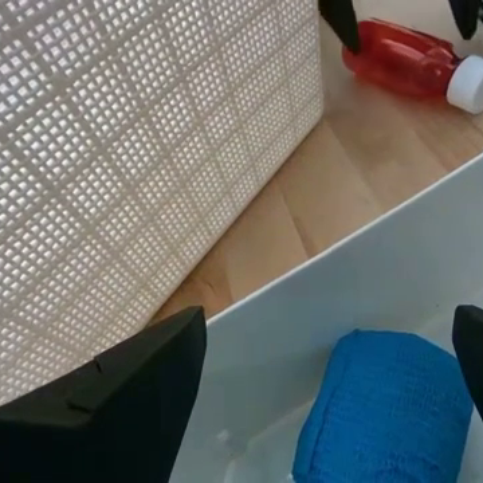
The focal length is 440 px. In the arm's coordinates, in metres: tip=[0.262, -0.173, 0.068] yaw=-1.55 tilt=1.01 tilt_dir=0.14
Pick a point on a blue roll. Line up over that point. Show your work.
Blue roll: pixel (385, 404)
Spot straight below the gripper: (347, 379)
Gap right in the picture ≈ 0.011 m
Gap up in the picture ≈ -0.009 m
Picture right, in the arm's axes = (cos(yaw), sin(yaw)) = (cos(-1.55), sin(-1.55)) = (0.021, -1.000)
Picture up, in the arm's axes = (-sin(yaw), cos(yaw)) = (1.000, 0.021)
Move = gap right × picture right + gap up × picture up = 0.011 × (0.021, -1.000) + (-0.009) × (1.000, 0.021) = (-0.009, -0.011) m
New position = tip + move = (0.262, -0.173) + (-0.009, -0.011) = (0.253, -0.184) m
Distance to move = √((-0.009)² + (-0.011)²) = 0.014 m
Lined up already (within 0.02 m)? 0.014 < 0.02, so yes
